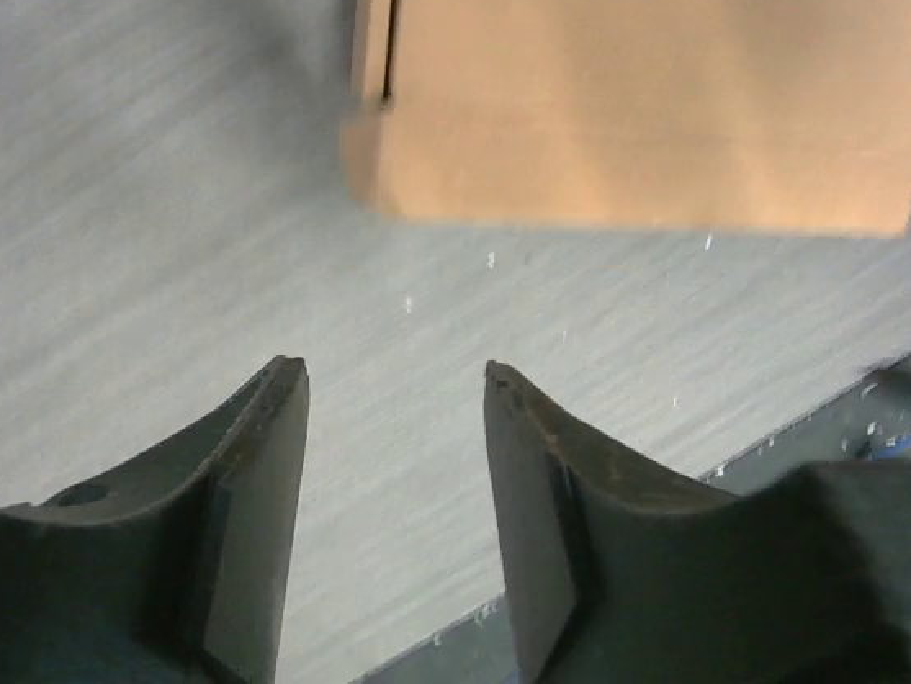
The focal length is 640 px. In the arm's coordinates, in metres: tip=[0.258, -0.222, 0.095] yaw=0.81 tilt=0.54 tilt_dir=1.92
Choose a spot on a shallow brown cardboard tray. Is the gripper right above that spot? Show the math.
Shallow brown cardboard tray: at (641, 63)
Where the gripper would land: (335, 259)
Offset right in the image ≈ 0.084 m
Offset up in the image ≈ 0.066 m
Image right, in the arm's axes = (cos(yaw), sin(yaw)) = (cos(0.81), sin(0.81)) = (0.689, 0.724)
Image up, in the arm's axes = (-sin(yaw), cos(yaw)) = (-0.724, 0.689)
Move = offset right · image right + offset up · image up = 0.084 · (0.689, 0.724) + 0.066 · (-0.724, 0.689) = (0.010, 0.106) m
New position = tip + move = (0.258, -0.222) + (0.010, 0.106) = (0.268, -0.116) m
Length of the move = √(0.010² + 0.106²) = 0.106 m
Lined up (within 0.02 m)? 0.106 ≥ 0.02, so no
